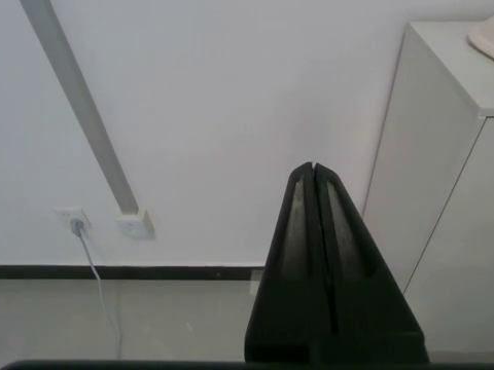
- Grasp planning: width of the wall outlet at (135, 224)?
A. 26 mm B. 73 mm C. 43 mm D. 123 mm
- B
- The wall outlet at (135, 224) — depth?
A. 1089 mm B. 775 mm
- B
